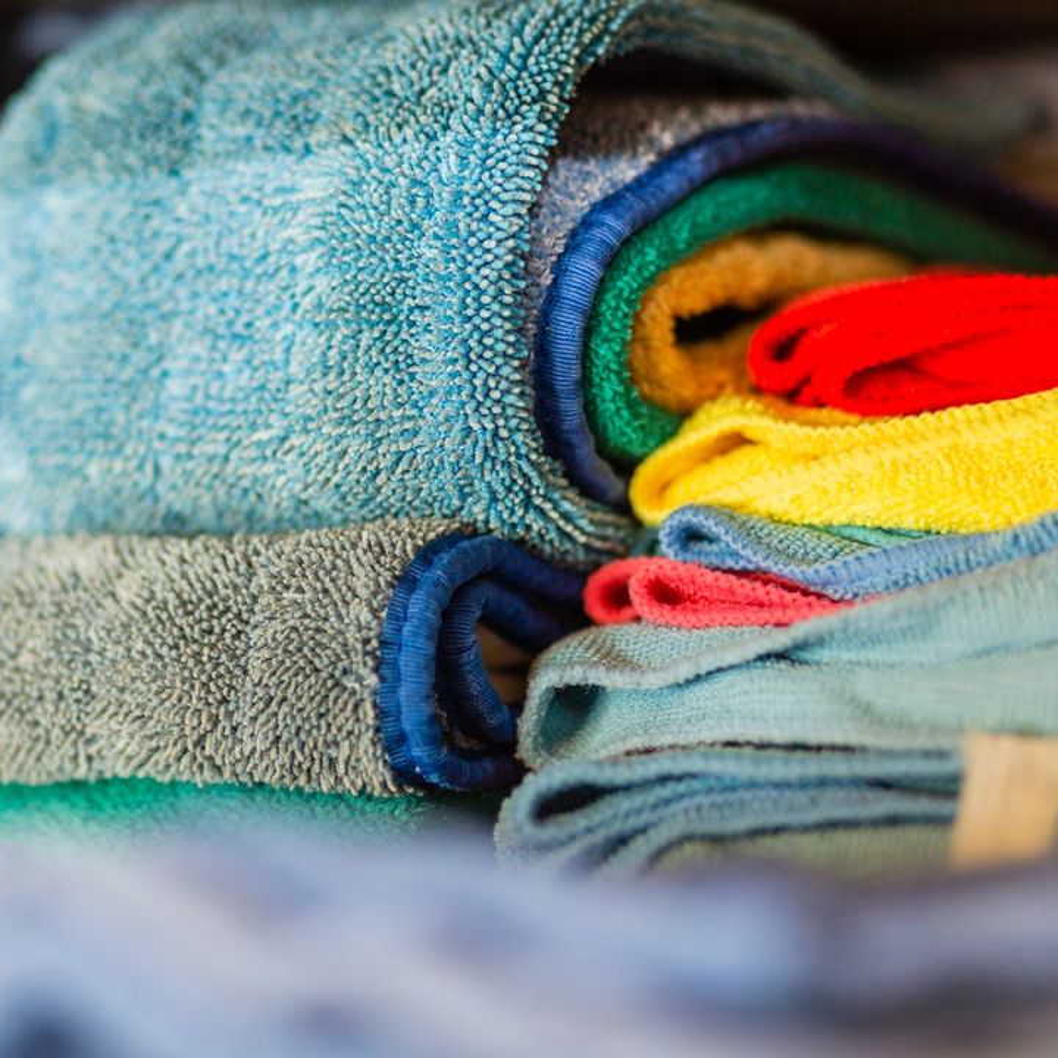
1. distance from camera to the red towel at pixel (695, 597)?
Its depth is about 46.8 cm.
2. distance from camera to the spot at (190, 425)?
Its depth is about 50.5 cm.
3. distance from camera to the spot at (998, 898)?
Its depth is about 35.2 cm.
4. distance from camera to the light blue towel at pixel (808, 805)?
Its depth is about 41.1 cm.
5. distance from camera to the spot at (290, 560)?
Its depth is about 46.6 cm.
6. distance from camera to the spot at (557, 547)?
Its depth is about 48.7 cm.
